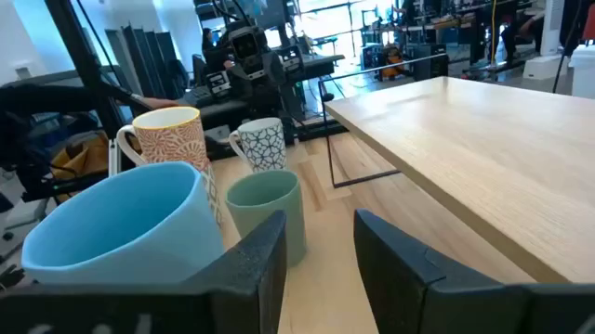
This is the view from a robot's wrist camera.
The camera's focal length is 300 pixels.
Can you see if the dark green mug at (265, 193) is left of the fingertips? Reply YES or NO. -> YES
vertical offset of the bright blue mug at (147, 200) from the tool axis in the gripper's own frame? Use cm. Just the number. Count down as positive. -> 3.3
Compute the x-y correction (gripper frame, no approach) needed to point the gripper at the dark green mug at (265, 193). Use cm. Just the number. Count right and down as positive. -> (-4.9, 11.5)
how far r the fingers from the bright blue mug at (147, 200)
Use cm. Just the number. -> 13.8
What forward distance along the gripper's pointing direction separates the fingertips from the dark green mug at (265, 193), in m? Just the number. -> 0.265
